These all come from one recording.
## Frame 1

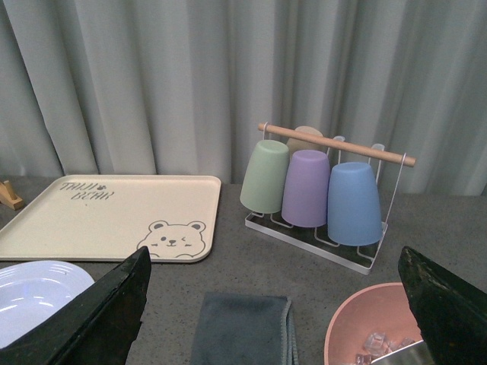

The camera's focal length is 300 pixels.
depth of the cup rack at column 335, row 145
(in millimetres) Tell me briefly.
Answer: Around 477mm.
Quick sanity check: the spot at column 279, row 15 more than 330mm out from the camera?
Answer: yep
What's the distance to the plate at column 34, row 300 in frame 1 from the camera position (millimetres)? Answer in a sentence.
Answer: It's roughly 413mm from the lens.
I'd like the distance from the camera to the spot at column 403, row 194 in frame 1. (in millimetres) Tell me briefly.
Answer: Somewhere near 665mm.
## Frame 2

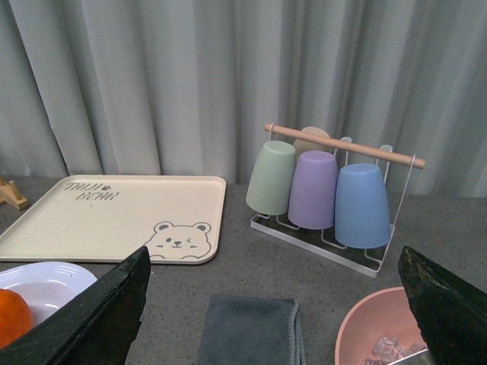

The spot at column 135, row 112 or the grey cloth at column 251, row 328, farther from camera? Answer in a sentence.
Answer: The more distant is the spot at column 135, row 112.
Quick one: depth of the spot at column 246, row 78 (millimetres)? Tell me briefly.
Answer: Roughly 612mm.
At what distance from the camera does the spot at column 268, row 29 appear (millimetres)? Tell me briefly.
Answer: Depth: 547mm.
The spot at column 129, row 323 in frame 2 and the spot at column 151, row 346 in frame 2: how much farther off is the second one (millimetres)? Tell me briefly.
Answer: Approximately 279mm.
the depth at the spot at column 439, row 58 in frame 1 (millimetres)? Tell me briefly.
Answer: Roughly 567mm from the viewpoint.
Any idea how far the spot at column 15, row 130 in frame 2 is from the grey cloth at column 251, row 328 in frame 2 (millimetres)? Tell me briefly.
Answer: 661mm or so.
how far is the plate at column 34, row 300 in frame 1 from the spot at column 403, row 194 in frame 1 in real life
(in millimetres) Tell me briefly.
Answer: Roughly 702mm.
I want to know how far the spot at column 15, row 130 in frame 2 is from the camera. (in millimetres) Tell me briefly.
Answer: About 662mm.
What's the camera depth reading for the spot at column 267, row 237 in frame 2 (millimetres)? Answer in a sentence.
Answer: It's roughly 535mm from the lens.
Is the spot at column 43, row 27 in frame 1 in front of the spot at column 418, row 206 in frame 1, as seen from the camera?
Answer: yep
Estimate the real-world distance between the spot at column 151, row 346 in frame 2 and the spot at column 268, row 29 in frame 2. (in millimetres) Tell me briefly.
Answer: Approximately 536mm.
